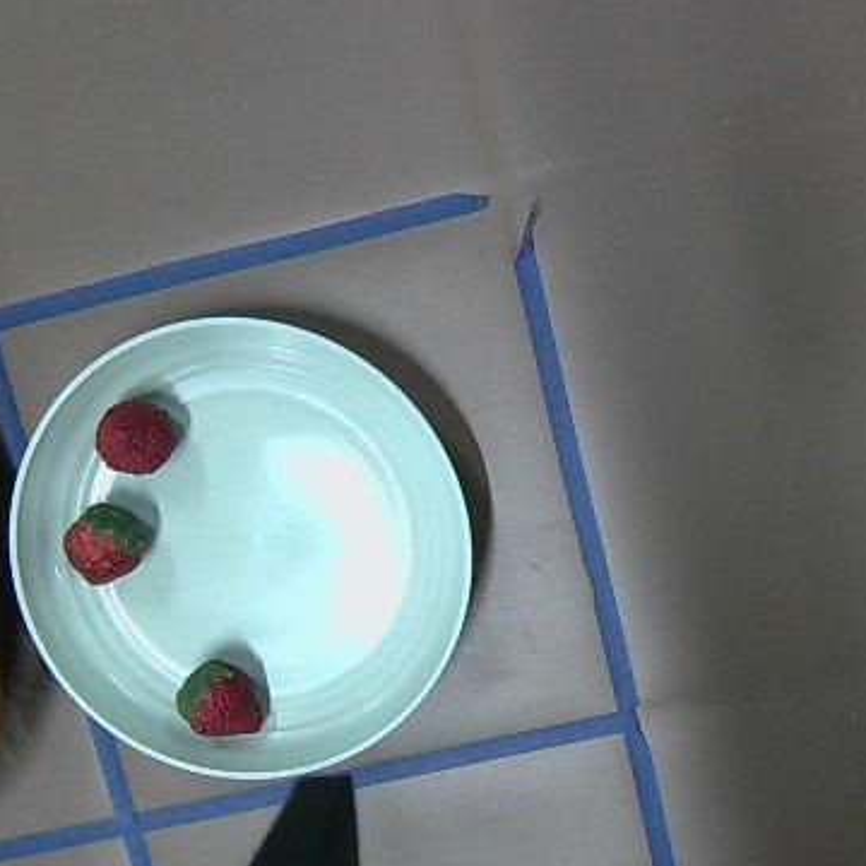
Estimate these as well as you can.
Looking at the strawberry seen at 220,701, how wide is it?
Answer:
I'd say 0.034 m.
